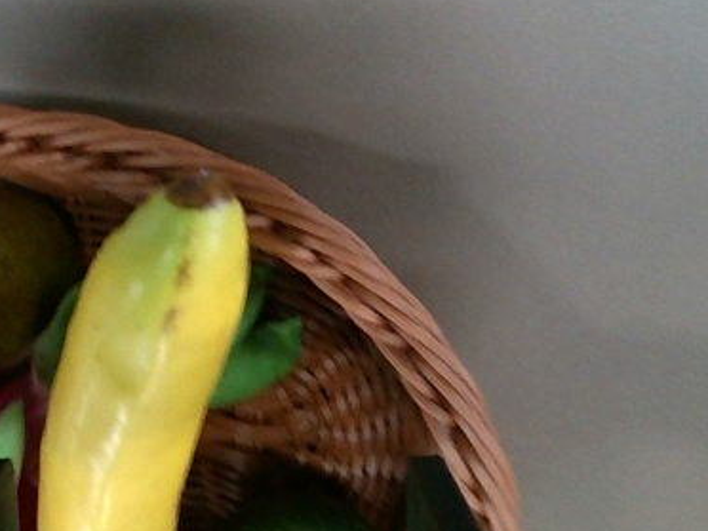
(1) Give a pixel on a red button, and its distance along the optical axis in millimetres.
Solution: I can't spot any red button.
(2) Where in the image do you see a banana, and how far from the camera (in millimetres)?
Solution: (x=137, y=425), 180mm
